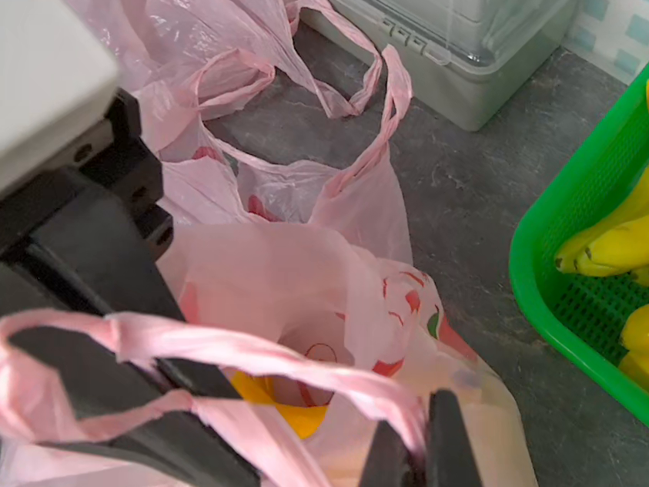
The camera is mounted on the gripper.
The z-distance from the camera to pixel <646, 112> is 17.0 in.
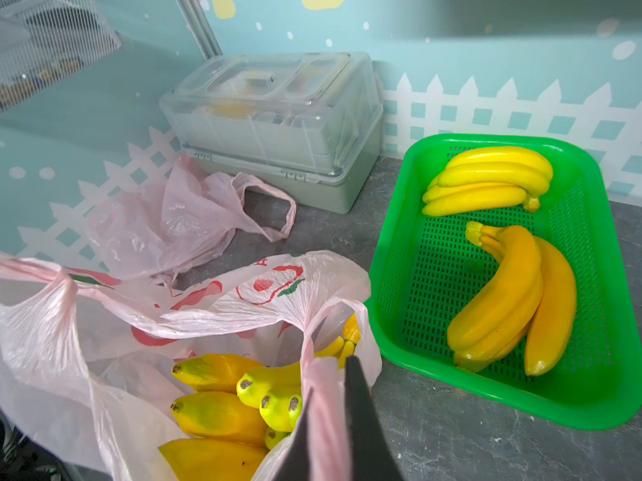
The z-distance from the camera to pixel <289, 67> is 19.4 in.
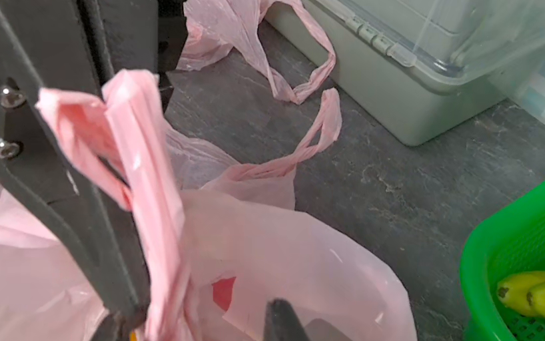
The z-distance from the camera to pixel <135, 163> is 3.7 in.
